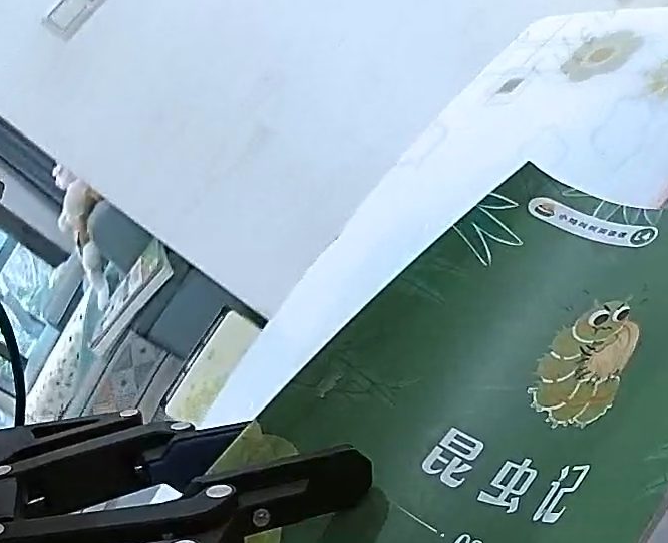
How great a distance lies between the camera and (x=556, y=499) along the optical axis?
121 mm

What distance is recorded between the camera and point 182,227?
1.383 meters

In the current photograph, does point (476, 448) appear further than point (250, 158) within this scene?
No

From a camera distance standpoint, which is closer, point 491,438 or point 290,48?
point 491,438

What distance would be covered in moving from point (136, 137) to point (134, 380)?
595mm

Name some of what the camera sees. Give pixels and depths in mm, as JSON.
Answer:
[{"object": "white wall", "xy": [270, 26], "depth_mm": 1341}]

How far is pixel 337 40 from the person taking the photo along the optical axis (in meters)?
1.392

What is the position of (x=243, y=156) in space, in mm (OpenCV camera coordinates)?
(-213, -265, 1384)

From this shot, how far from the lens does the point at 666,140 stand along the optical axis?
376 millimetres

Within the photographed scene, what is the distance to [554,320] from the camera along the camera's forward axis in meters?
0.170

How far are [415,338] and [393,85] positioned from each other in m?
1.359

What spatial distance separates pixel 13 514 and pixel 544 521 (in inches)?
5.11

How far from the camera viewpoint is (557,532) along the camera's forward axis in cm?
11.3

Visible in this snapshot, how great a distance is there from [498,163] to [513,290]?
1.100ft

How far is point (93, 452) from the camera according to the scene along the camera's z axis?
0.576 ft

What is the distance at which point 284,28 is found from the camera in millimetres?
1350

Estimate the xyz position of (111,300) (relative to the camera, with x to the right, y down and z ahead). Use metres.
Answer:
(-0.608, 0.047, 1.609)

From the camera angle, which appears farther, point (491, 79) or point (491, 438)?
point (491, 79)
